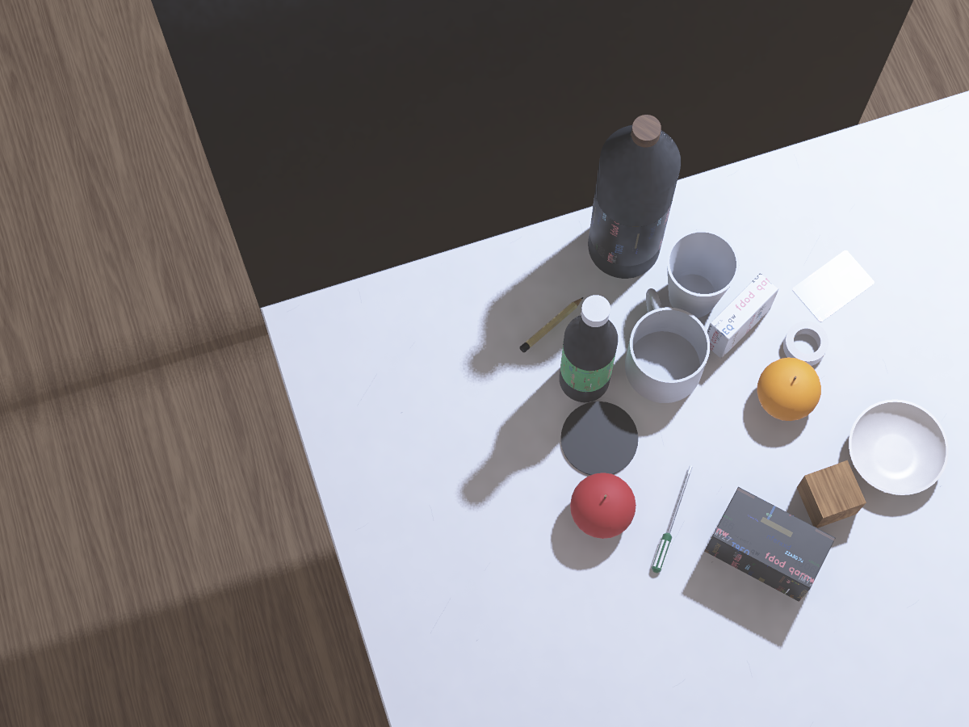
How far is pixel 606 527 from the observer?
74.75 inches

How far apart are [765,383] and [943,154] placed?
0.40 metres

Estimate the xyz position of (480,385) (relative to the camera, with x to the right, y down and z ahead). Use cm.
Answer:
(-0.4, 2.6, 201.2)

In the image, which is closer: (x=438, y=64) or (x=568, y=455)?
(x=568, y=455)

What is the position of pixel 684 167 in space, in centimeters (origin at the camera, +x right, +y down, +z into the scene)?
(32.2, -31.5, 274.6)

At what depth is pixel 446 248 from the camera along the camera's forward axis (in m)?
2.73

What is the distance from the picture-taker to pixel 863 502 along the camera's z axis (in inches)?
75.22

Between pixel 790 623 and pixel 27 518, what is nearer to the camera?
pixel 790 623

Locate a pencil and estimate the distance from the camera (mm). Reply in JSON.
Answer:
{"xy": [550, 325], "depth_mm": 2027}

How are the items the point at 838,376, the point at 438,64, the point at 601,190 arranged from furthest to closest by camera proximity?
the point at 438,64 > the point at 838,376 > the point at 601,190

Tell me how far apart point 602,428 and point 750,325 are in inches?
8.43

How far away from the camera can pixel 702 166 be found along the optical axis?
2768 millimetres

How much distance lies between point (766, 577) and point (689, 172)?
102.5 cm

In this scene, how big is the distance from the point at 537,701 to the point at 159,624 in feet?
3.16

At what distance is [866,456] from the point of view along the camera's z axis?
1978 mm

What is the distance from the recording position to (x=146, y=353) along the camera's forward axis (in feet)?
9.24

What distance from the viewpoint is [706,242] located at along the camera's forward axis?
1984mm

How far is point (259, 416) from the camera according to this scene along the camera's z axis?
2.78m
